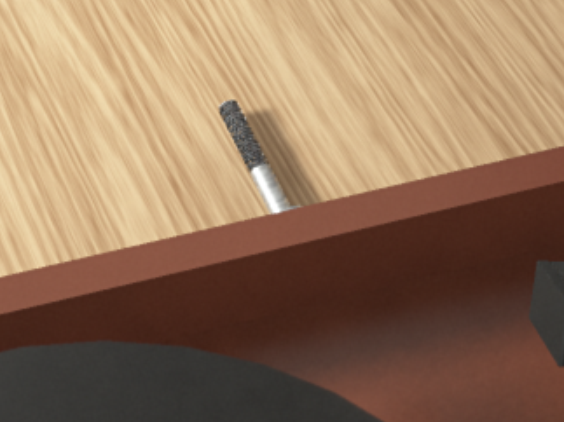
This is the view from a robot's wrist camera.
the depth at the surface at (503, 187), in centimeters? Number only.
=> 16
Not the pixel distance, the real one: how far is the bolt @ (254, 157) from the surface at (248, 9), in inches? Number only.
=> 2
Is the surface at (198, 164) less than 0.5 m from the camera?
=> Yes
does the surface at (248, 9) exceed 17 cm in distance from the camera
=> Yes
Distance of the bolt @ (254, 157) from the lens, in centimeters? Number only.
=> 21
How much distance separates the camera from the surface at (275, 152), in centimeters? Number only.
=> 22
